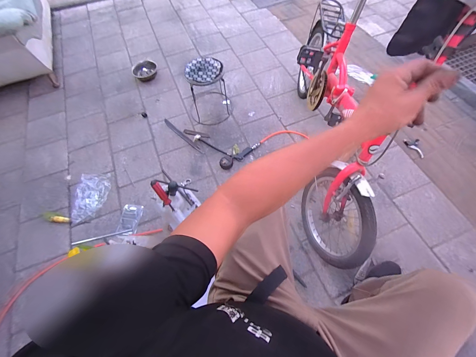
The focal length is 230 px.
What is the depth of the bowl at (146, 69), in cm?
165.2
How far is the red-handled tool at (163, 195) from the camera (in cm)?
75.5
